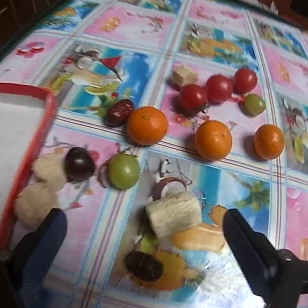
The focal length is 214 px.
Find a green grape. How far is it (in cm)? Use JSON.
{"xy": [125, 172], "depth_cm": 15.8}
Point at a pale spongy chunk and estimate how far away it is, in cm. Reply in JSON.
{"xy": [173, 217], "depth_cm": 13.8}
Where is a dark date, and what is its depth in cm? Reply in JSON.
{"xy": [144, 265], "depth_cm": 13.0}
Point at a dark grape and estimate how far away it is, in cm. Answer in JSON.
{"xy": [78, 164], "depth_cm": 15.7}
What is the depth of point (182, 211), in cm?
13.9
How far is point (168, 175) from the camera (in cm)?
18.0
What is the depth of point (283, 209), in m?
0.166
